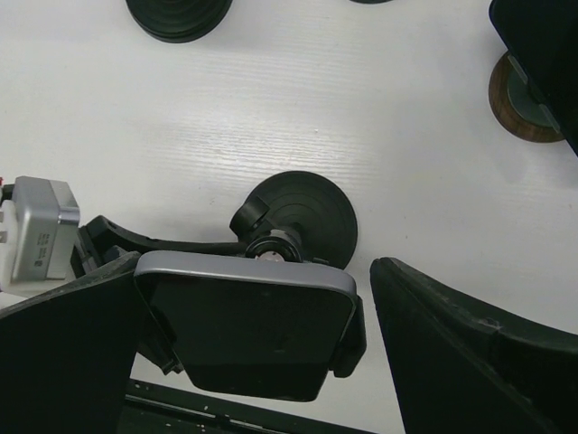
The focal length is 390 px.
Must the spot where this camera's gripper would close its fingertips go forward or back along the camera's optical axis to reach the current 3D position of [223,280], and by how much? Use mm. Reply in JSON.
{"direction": "back", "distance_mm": 32}

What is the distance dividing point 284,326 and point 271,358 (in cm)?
2.7

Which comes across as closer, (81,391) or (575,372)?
(575,372)

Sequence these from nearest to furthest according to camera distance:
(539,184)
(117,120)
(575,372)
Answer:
(575,372)
(539,184)
(117,120)

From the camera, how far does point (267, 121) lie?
0.378 m

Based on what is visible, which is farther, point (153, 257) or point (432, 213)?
point (432, 213)

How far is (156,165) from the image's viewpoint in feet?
1.280

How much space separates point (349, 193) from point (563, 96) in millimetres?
174

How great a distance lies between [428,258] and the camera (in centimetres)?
36.6

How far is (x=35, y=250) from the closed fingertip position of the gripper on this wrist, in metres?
0.112

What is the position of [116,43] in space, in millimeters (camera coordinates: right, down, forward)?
(-180, -180, 392)

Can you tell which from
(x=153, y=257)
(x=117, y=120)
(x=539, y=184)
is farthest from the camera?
(x=117, y=120)

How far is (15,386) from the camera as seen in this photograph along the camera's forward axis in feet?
0.217

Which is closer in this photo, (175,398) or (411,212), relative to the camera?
(411,212)

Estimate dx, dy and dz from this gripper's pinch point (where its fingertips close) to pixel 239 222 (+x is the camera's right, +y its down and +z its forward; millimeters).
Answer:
(-19, -14, 85)

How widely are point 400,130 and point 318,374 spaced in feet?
0.863

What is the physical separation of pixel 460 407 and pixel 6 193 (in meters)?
0.211

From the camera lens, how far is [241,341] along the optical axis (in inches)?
5.74

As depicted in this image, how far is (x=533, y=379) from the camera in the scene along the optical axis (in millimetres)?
63

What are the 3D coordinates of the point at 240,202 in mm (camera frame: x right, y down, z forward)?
(-48, -15, 382)

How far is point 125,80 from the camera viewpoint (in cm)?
39.2

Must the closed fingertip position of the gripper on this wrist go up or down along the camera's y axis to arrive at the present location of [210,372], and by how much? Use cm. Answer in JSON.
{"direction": "down", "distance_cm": 5.0}

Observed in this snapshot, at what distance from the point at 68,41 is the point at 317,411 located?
459 millimetres

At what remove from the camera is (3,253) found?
17.7cm

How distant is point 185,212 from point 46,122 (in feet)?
0.605

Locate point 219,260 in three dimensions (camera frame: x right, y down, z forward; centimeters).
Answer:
(-2.2, 1.3, 11.9)

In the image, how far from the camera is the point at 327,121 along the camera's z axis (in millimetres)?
372
